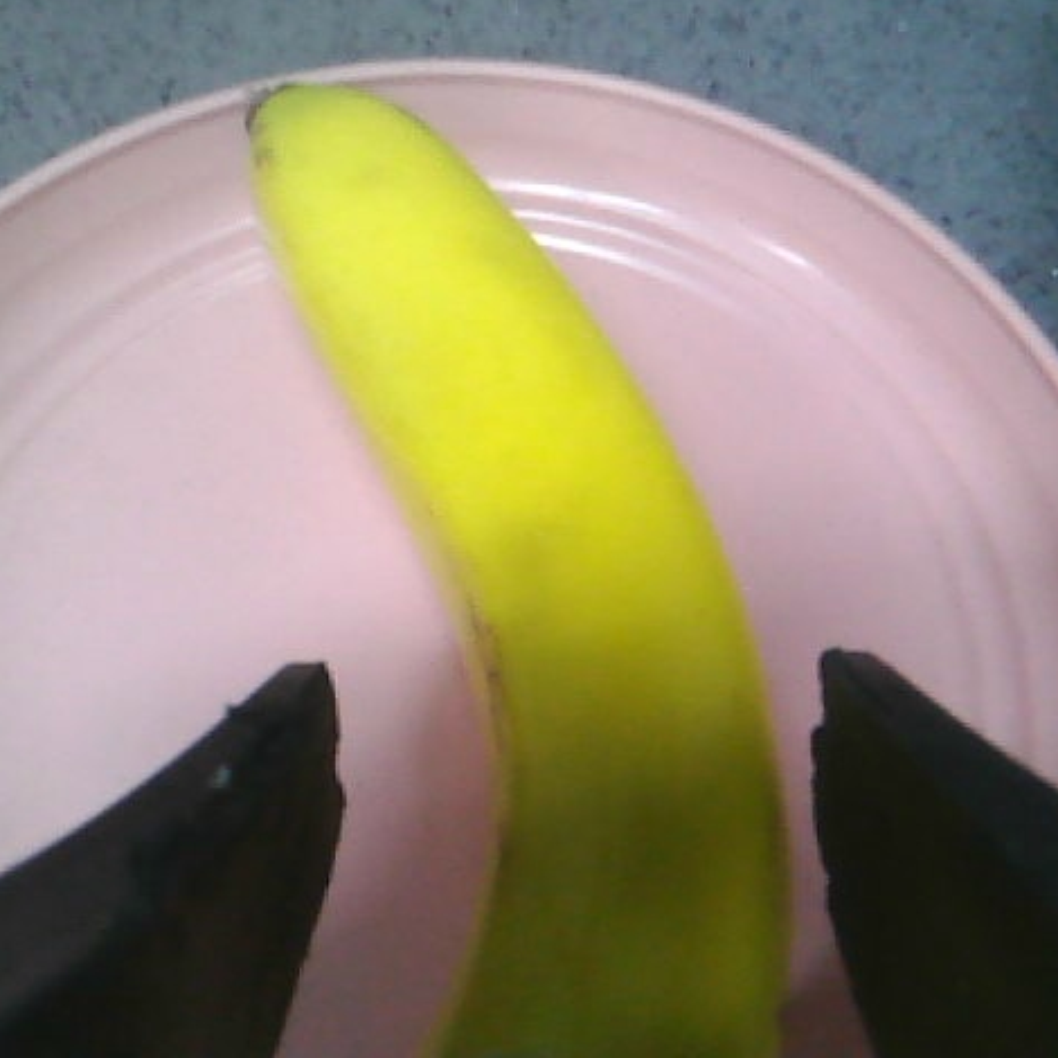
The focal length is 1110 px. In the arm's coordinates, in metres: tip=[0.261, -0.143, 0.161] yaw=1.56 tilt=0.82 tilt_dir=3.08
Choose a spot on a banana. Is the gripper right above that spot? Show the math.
Banana: at (530, 561)
Where the gripper would land: (564, 802)
Gap right in the image: about -0.005 m
Gap up in the image: about 0.028 m
Image right, in the arm's axes = (cos(yaw), sin(yaw)) = (cos(1.56), sin(1.56)) = (0.011, 1.000)
Image up, in the arm's axes = (-sin(yaw), cos(yaw)) = (-1.000, 0.011)
Move = gap right * image right + gap up * image up = -0.005 * (0.011, 1.000) + 0.028 * (-1.000, 0.011) = (-0.028, -0.005) m
Target = tip + move = (0.261, -0.143) + (-0.028, -0.005) = (0.233, -0.148) m
Distance to move = sqrt((-0.028)^2 + (-0.005)^2) = 0.028 m
Lined up (within 0.02 m)? 0.028 >= 0.02, so no
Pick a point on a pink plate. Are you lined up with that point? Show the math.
Pink plate: at (937, 428)
Where the gripper would land: (564, 802)
Gap right in the image: about 0.064 m
Gap up in the image: about 0.069 m
Image right, in the arm's axes = (cos(yaw), sin(yaw)) = (cos(1.56), sin(1.56)) = (0.011, 1.000)
Image up, in the arm's axes = (-sin(yaw), cos(yaw)) = (-1.000, 0.011)
Move = gap right * image right + gap up * image up = 0.064 * (0.011, 1.000) + 0.069 * (-1.000, 0.011) = (-0.068, 0.065) m
Target = tip + move = (0.261, -0.143) + (-0.068, 0.065) = (0.193, -0.078) m
Distance to move = sqrt((-0.068)^2 + 0.065^2) = 0.094 m
Lined up (within 0.02 m)? 0.094 >= 0.02, so no
